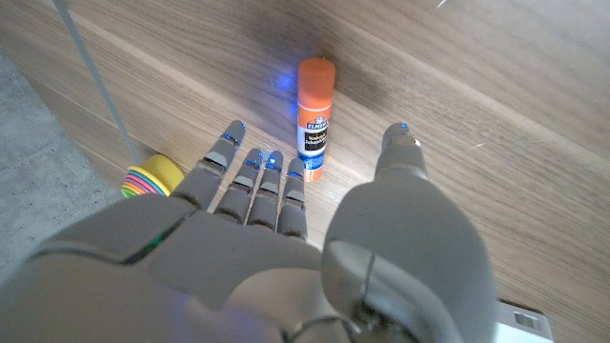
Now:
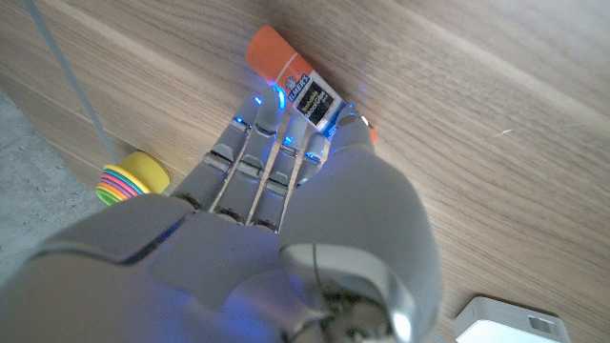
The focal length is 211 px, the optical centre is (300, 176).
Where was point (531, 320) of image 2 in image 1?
[516, 316]
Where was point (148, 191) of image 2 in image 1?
[167, 189]
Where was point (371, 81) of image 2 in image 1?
[362, 100]
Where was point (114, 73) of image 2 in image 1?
[141, 87]
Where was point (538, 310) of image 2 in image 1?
[524, 307]
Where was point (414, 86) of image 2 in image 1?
[399, 105]
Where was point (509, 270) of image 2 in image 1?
[494, 268]
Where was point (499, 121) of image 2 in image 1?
[473, 136]
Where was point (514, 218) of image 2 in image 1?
[493, 221]
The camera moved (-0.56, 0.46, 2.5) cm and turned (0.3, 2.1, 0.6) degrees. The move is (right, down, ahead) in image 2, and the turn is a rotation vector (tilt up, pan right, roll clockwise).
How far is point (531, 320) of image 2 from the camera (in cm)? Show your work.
In image 1: (516, 316)
Lens distortion: small, but non-square pixels can throw off triangulation
Estimated depth ≈ 22.2 cm
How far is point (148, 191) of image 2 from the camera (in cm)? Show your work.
In image 1: (167, 189)
Lens distortion: small
Corrected for the turn = (167, 189) rotated by (-0.3, -2.1, -0.6) degrees = (156, 192)
Disparity in x = 156 - 148 = 8 px, too small to triangulate
Estimated depth ≈ 30.8 cm
